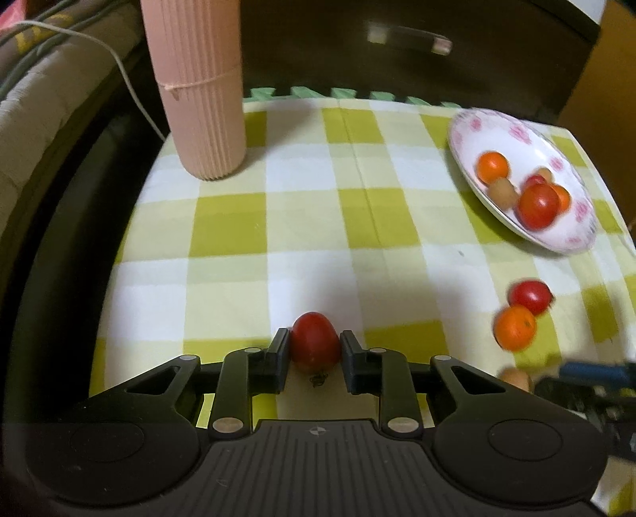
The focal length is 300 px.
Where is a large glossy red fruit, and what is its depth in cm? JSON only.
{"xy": [314, 350], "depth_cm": 13.6}
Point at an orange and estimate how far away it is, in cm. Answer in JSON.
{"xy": [515, 323], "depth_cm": 16.1}
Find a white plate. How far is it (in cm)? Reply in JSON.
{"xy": [476, 131], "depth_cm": 25.6}
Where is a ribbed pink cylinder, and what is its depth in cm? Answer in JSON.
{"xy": [193, 36], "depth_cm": 11.4}
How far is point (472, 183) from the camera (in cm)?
20.1
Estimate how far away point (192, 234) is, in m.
0.20
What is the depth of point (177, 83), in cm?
13.8
